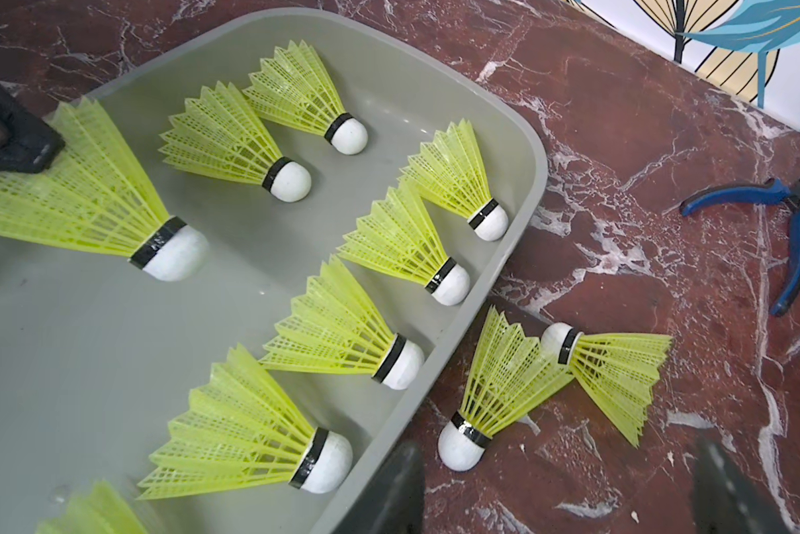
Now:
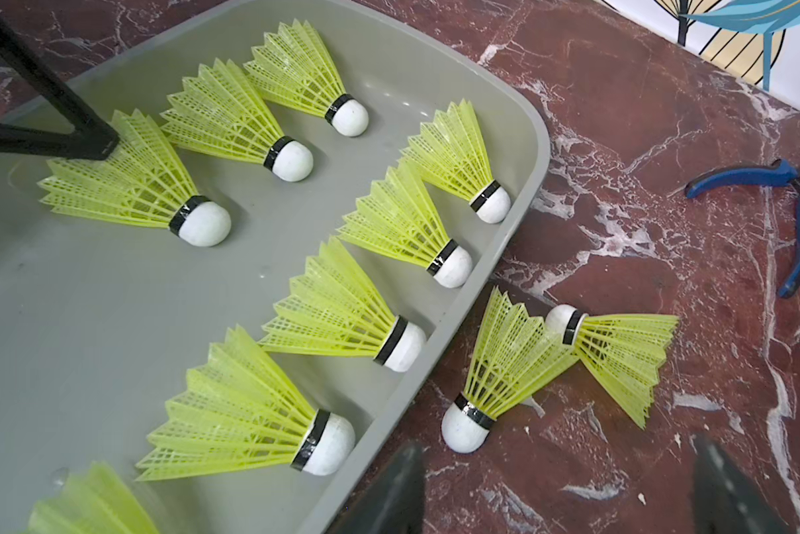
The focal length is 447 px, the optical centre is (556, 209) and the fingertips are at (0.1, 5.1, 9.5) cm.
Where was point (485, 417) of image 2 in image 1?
[481, 435]
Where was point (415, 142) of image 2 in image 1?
[414, 161]
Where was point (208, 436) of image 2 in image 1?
[209, 456]
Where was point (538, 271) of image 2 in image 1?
[535, 288]
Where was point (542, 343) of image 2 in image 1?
[538, 363]
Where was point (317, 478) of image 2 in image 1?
[316, 496]
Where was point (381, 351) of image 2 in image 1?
[379, 369]
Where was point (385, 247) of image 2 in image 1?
[384, 265]
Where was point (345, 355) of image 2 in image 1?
[344, 373]
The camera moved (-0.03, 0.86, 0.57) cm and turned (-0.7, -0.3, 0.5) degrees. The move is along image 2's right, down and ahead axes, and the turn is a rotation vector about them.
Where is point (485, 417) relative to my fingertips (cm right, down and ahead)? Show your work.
Same point in image 1: (481, 435)
Lens distortion: small, but non-square pixels can throw off triangulation
Depth by eye ≈ 24.0 cm
Right of the camera ≈ -3.8 cm
Down from the camera ≈ 10.4 cm
From the fingertips = (right, down, depth) - fingertips = (-3.8, 10.4, 24.0) - (0.1, 5.1, 9.5) = (-3.9, 5.3, 14.5) cm
Between the fingers? no
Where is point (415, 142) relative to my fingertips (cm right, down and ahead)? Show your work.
Same point in image 1: (414, 161)
Lens distortion: small, but non-square pixels can throw off triangulation
Depth by eye ≈ 29.8 cm
Right of the camera ≈ -9.5 cm
Down from the camera ≈ -4.1 cm
From the fingertips = (right, down, depth) - fingertips = (-9.5, -4.1, 29.8) - (0.1, 5.1, 9.5) = (-9.6, -9.2, 20.3) cm
Between the fingers? no
